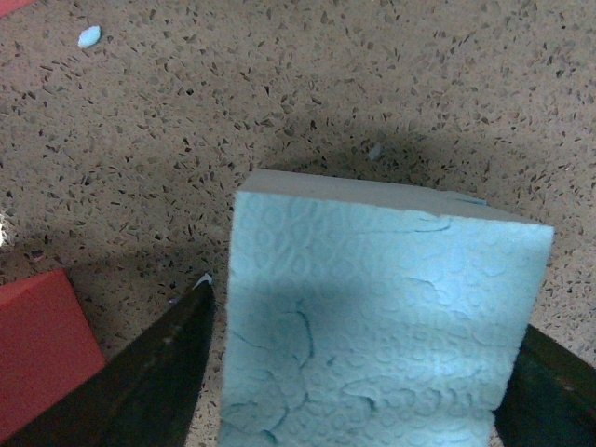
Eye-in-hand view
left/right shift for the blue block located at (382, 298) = 0.6 cm right
